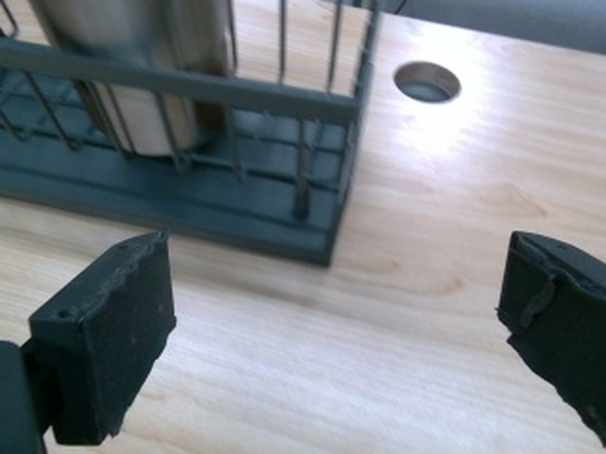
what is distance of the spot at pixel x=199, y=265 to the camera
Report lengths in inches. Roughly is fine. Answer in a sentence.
The estimated depth of the spot at pixel x=199, y=265 from the camera is 8in.
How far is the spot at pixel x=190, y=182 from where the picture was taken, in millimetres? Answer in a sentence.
From where the picture was taken, the spot at pixel x=190, y=182 is about 218mm away.
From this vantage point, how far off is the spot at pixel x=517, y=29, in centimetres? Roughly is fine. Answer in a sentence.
The spot at pixel x=517, y=29 appears at a camera distance of 161cm.
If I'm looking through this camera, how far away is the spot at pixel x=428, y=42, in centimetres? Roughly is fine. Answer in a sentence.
The z-distance from the camera to the spot at pixel x=428, y=42 is 34cm.
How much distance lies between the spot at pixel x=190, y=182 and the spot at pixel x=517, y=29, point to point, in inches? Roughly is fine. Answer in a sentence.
Going straight from the spot at pixel x=190, y=182 to the spot at pixel x=517, y=29 covers 72in.
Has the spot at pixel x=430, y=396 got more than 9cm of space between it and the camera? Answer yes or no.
yes
